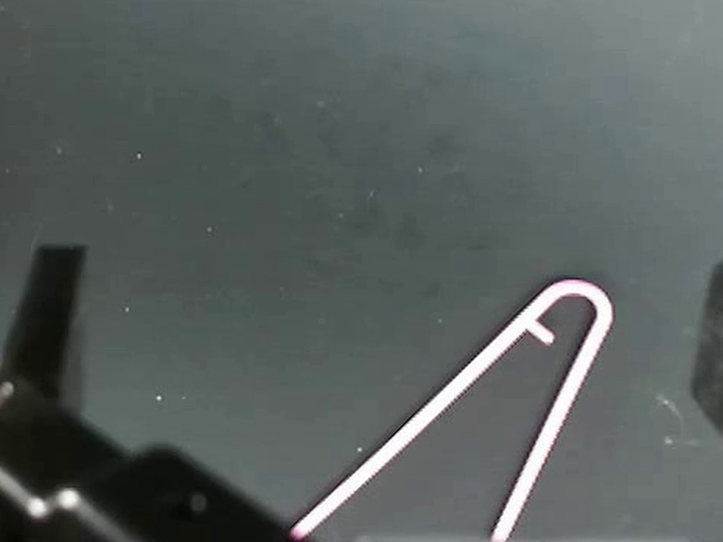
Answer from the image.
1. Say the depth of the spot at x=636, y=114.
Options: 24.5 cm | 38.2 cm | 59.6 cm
59.6 cm
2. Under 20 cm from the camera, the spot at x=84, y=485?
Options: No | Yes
Yes
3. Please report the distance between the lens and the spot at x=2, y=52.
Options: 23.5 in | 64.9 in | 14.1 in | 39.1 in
23.5 in
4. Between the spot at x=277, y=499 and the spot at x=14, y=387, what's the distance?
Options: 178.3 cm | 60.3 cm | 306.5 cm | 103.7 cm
60.3 cm
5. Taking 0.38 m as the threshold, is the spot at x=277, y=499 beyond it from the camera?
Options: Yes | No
Yes
